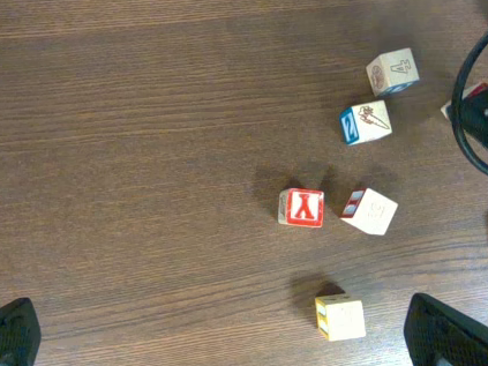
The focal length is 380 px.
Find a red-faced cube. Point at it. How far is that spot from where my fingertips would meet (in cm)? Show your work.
Where the fingertips would meet: pixel (221, 317), depth: about 9.5 cm
Red-faced cube: pixel (301, 201), depth: about 31.2 cm
Ahead = object depth - fingertip depth = 31.2 - 9.5 = 21.7 cm
Right of the fingertips: about 6.5 cm
Down from the fingertips: about -2.0 cm
Total distance = sqrt(ahead^2 + right^2 + down^2) = sqrt(21.7^2 + 6.5^2 + (-2.0)^2) = 22.7 cm
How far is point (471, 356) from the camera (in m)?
0.071
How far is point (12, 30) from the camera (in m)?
0.340
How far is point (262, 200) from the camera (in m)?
0.341
